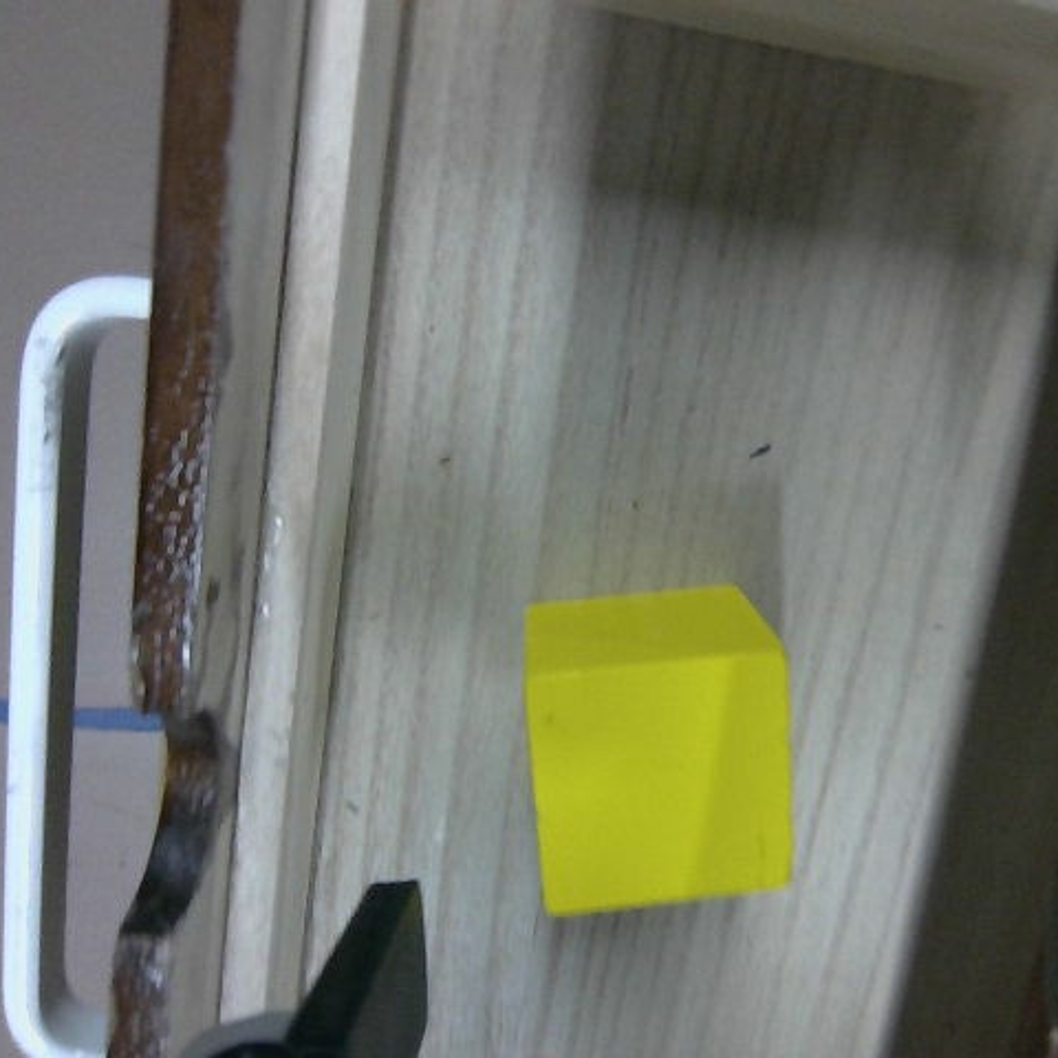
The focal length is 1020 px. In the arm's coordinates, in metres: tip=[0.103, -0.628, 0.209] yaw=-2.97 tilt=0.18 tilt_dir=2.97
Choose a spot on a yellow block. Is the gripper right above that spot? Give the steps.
Yellow block: at (655, 693)
Going straight down, the gripper lands at: (684, 803)
Offset right in the image: about -0.005 m
Offset up in the image: about 0.023 m
Image right, in the arm's axes = (cos(yaw), sin(yaw)) = (cos(-2.97), sin(-2.97)) = (-0.985, -0.171)
Image up, in the arm's axes = (-sin(yaw), cos(yaw)) = (0.171, -0.985)
Move = offset right * image right + offset up * image up = -0.005 * (-0.985, -0.171) + 0.023 * (0.171, -0.985) = (0.009, -0.022) m
Goal = tip + move = (0.103, -0.628) + (0.009, -0.022) = (0.112, -0.650) m
Distance to move = sqrt(0.009^2 + (-0.022)^2) = 0.024 m
Lined up (within 0.02 m)? 0.024 >= 0.02, so no
